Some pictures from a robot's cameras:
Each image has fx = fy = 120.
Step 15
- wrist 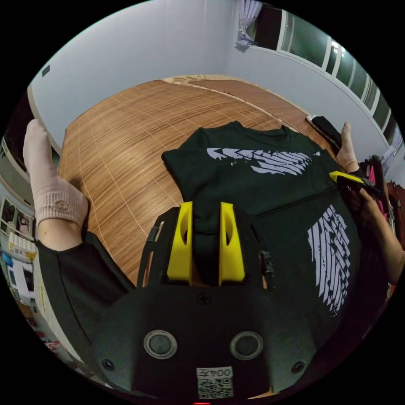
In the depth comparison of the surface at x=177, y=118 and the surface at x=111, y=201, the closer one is the surface at x=111, y=201.
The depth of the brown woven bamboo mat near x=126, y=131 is 0.307 m.
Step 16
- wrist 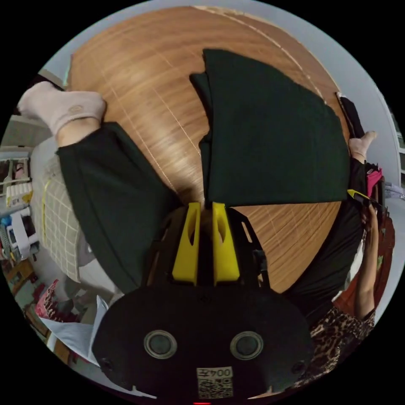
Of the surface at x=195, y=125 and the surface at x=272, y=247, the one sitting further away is the surface at x=272, y=247.
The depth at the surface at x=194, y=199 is 0.242 m.
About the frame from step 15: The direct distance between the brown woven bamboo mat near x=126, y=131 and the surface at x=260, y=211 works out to 0.470 m.
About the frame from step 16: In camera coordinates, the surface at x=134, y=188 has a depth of 0.205 m.
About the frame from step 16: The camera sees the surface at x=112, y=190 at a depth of 0.195 m.
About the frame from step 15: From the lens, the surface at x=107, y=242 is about 0.176 m away.
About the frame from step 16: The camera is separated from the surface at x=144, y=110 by 0.182 m.
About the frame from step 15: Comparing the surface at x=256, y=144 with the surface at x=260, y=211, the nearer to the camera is the surface at x=260, y=211.
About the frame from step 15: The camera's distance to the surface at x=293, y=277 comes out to 0.169 m.
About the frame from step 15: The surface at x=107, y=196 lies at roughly 0.213 m from the camera.
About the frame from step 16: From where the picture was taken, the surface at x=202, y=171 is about 0.232 m away.
